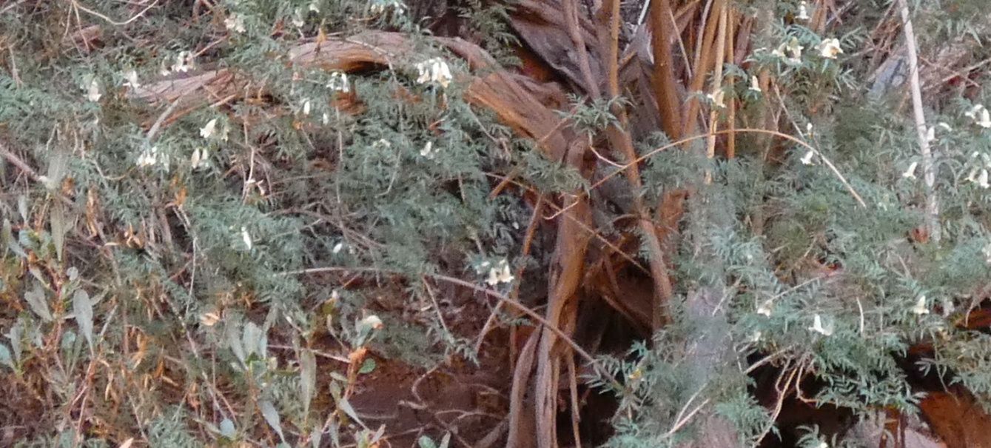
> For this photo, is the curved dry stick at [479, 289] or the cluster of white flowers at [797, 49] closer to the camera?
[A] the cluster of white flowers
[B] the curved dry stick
A
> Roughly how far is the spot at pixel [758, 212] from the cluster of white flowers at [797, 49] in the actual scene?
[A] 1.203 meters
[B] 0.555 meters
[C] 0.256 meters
C
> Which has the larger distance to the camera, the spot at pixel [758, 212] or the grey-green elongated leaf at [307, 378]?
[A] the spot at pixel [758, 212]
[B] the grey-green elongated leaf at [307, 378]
A
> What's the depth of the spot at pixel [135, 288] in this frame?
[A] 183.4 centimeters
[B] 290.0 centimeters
A
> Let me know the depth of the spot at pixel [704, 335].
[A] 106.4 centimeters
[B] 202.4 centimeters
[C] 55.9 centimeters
B
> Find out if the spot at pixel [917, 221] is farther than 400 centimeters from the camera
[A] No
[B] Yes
A
